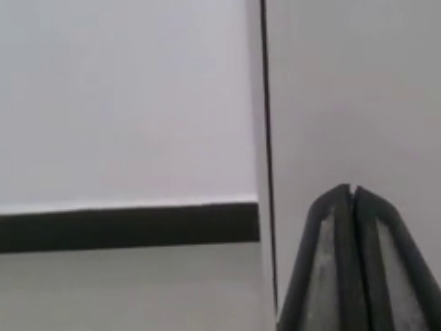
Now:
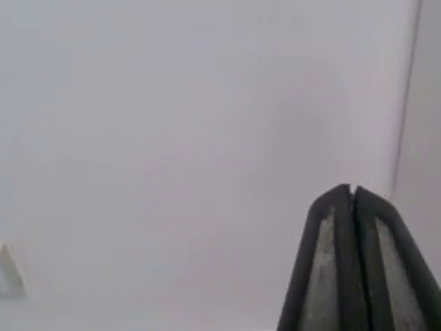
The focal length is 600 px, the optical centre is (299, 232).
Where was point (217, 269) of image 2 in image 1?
[45, 104]
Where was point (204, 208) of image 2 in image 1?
[8, 8]
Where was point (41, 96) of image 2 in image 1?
out of view
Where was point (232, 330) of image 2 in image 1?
[84, 198]
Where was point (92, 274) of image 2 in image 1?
out of view
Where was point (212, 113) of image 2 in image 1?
out of view
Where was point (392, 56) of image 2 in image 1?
out of view
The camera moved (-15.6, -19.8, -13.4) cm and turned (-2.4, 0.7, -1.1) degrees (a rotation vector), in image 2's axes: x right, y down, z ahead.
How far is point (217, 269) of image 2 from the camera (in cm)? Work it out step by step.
Match in image 1: (45, 104)
Lens distortion: small
Without the rotation = (45, 104) rotated by (2.4, -0.7, 1.1) degrees = (36, 72)
Shift in y = 72 - 269 = -197 px
Pixels from centre = 72 - 232 = -160 px
Depth = (focal length * move down - pixels from centre * move ahead) / shift = (600 * (-19.8) - (-160) * (-13.4)) / (-197) = (-11880 - 2144) / (-197) = -14024 / (-197) = 71.2 cm
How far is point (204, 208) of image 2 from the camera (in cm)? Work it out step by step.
Match in image 1: (8, 8)
Lens distortion: small
Without the rotation = (8, 8) rotated by (2.4, -0.7, 1.1) degrees = (-1, -28)
Shift in y = -28 - 208 = -236 px
Pixels from centre = -28 - 232 = -260 px
Depth = (focal length * move down - pixels from centre * move ahead) / shift = (600 * (-19.8) - (-260) * (-13.4)) / (-236) = (-11880 - 3484) / (-236) = -15364 / (-236) = 65.1 cm
